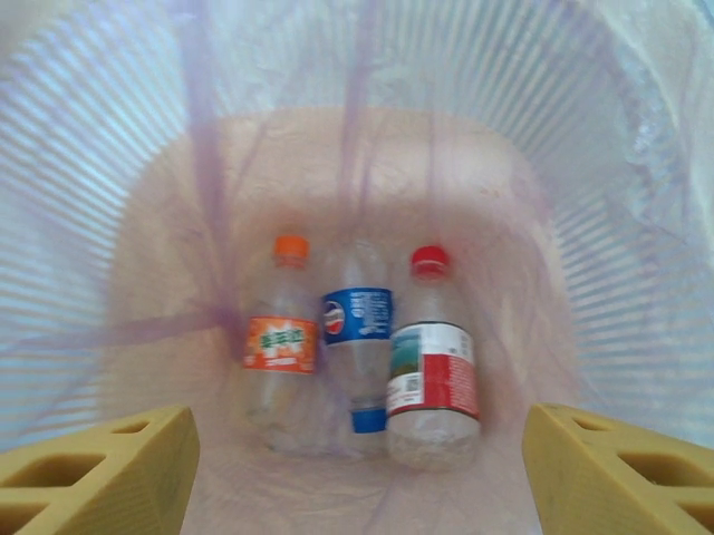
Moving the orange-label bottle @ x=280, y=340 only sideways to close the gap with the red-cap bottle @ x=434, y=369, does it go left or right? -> right
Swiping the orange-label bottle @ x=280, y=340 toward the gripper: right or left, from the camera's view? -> right
